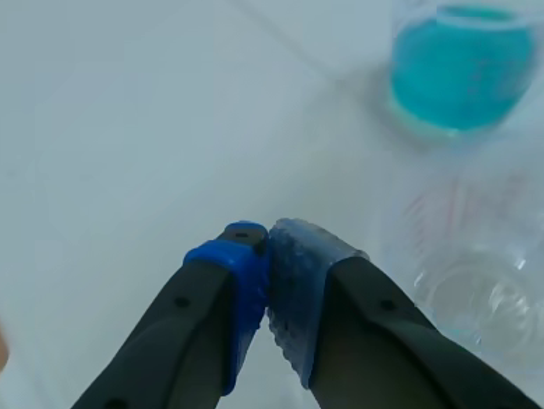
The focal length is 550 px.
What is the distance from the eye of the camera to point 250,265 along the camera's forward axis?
114 millimetres

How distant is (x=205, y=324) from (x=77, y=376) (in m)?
0.223

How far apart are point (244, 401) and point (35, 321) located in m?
0.129

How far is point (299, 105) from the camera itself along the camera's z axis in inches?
13.92

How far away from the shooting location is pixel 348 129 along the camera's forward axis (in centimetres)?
34.0

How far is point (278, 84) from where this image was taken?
1.194ft

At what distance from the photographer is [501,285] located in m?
0.281

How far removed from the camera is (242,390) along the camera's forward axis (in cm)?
27.0

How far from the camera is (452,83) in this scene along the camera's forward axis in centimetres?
29.4

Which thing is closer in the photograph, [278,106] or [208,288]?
[208,288]

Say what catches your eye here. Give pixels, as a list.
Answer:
- blue beaker [465, 56]
- empty beaker [527, 251]

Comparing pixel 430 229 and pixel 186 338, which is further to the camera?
pixel 430 229

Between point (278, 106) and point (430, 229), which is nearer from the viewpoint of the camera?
point (430, 229)

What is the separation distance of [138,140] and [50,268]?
10.1cm

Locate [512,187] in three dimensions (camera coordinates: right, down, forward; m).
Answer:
(0.128, -0.009, 0.307)

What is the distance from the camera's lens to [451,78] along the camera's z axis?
0.292m

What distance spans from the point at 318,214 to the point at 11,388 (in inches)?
7.65

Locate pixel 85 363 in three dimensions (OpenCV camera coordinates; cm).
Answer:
(-10.0, 8.6, 28.3)
